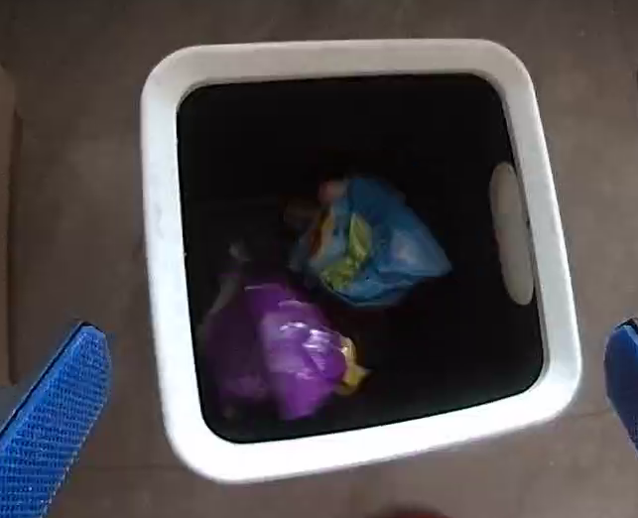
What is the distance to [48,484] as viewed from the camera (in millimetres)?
88

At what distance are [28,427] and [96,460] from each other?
507 millimetres

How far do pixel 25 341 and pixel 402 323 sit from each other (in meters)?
0.348

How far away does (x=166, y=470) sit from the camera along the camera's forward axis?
542 mm

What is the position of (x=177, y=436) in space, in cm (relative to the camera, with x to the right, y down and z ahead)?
(-6.3, 8.0, 25.9)

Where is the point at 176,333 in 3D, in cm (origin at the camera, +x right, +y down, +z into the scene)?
(-6.3, 3.4, 26.7)

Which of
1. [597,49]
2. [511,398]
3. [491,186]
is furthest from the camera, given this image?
[597,49]

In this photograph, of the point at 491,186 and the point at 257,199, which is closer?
the point at 491,186

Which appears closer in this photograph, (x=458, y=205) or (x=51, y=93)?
(x=458, y=205)

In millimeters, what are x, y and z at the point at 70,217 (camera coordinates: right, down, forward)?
(-236, -33, 549)

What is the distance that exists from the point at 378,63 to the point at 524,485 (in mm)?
491

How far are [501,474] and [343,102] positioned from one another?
443 millimetres

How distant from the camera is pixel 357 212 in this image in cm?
39.1

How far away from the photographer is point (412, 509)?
0.575 metres

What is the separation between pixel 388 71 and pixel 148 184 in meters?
0.134

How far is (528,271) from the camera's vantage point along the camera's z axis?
31.9cm

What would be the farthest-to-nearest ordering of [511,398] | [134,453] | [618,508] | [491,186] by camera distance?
1. [618,508]
2. [134,453]
3. [491,186]
4. [511,398]

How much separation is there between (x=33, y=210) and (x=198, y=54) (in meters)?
0.343

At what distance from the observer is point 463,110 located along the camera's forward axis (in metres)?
0.358

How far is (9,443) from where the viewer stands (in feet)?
0.255

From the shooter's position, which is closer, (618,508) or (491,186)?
(491,186)

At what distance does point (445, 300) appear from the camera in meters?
0.450

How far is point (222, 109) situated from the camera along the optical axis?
0.326 m
